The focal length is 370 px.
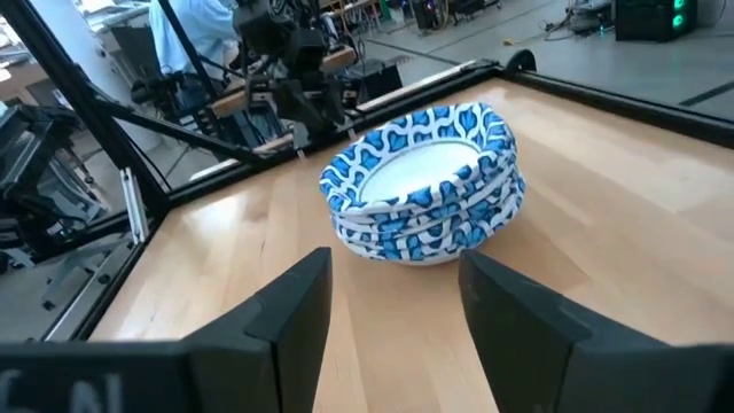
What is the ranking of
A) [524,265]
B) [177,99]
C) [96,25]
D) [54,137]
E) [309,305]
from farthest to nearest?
[96,25], [177,99], [54,137], [524,265], [309,305]

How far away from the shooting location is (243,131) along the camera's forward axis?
217.0 centimetres

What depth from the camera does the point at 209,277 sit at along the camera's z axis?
1.581 feet

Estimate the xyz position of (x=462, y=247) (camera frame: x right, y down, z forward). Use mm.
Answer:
(77, 32, 297)

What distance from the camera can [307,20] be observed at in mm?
548

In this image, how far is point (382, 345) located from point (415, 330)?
0.03m

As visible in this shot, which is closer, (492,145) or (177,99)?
(492,145)

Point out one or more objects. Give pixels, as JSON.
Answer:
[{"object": "bowls", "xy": [424, 182]}]

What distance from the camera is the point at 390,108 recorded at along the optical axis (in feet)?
2.54

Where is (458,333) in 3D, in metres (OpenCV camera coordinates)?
(0.071, 0.097, 0.284)

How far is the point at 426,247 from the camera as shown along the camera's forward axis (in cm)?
29.6

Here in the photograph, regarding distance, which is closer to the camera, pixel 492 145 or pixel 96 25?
pixel 492 145

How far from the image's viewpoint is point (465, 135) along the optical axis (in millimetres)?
385

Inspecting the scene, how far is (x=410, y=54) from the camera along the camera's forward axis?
5183 mm

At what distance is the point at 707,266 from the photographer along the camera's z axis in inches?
10.19

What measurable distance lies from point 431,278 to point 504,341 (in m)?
0.27

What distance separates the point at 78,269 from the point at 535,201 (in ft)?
10.48

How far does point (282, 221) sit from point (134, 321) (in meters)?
0.22
